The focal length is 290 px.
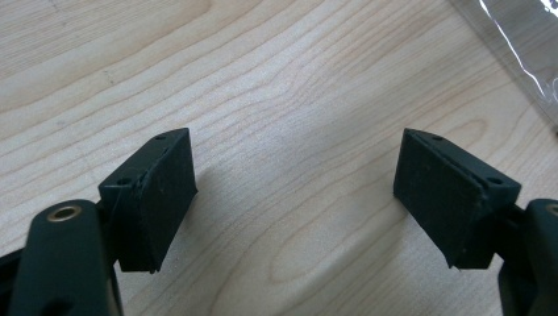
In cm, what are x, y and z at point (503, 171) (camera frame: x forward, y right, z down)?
(10.8, 8.5, 0.5)

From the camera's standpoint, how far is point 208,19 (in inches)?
5.37

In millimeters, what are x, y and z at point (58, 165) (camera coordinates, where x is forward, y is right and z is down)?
(104, -81, 3)

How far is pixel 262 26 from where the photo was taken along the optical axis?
0.443 ft

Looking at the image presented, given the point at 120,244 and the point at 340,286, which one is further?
the point at 340,286

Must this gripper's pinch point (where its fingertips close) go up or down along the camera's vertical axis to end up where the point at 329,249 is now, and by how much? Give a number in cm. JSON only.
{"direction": "down", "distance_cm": 3.5}

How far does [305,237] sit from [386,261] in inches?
1.07

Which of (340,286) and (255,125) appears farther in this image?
(255,125)

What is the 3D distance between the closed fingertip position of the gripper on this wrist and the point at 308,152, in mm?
7

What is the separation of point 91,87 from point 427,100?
0.463 feet

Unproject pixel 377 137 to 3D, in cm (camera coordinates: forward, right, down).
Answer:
(11.2, 3.8, -0.8)

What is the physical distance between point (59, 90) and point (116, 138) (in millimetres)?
37

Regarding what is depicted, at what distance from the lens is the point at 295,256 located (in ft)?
0.307

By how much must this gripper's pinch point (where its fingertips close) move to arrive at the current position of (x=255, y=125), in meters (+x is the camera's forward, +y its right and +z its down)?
(0.005, -0.014, -0.008)

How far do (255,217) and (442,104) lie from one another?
0.297 feet

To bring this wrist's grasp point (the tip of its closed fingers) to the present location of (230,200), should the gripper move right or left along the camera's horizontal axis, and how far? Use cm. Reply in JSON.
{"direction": "left", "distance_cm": 2.2}

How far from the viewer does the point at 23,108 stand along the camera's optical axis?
11.4 cm

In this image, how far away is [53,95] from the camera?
4.60 inches

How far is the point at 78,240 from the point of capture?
0.170 feet

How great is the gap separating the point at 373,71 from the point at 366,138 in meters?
0.034

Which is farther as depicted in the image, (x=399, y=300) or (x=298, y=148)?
(x=298, y=148)

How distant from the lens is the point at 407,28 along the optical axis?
0.449 feet

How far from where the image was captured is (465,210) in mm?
62

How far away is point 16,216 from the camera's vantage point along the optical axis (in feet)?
0.316

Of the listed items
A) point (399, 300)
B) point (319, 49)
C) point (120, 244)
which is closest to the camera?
point (120, 244)

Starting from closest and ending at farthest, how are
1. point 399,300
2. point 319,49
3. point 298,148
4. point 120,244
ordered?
point 120,244 → point 399,300 → point 298,148 → point 319,49
